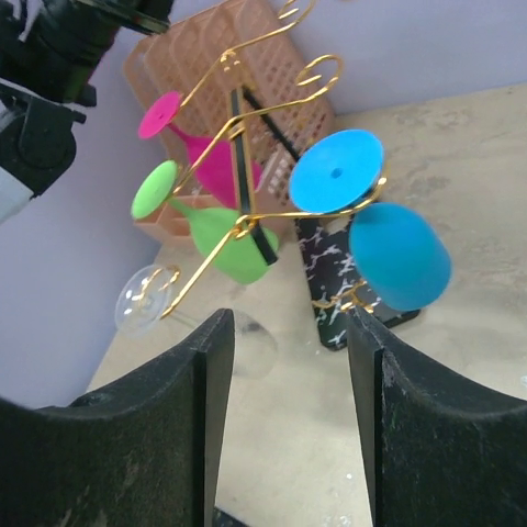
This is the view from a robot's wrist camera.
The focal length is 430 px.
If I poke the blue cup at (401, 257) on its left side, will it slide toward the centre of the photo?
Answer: no
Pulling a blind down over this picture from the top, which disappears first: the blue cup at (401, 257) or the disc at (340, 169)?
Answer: the disc
